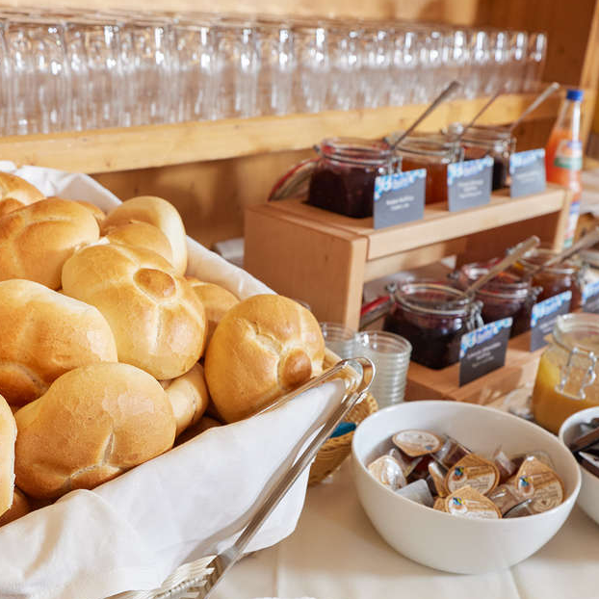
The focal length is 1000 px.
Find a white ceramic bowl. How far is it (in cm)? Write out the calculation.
Position in the image: (459, 531)
Edge pixels: (351, 458), (564, 516)
Span in pixels = sqrt((564 - 351)^2 + (516 - 458)^2) = 221 px
True span ≈ 17.0 cm
Distance = focal length * true span / span in pixels = 1000 * 17.0 / 221 = 76.9 cm
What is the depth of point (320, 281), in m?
0.967
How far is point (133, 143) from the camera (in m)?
0.930
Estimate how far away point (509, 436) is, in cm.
85.8
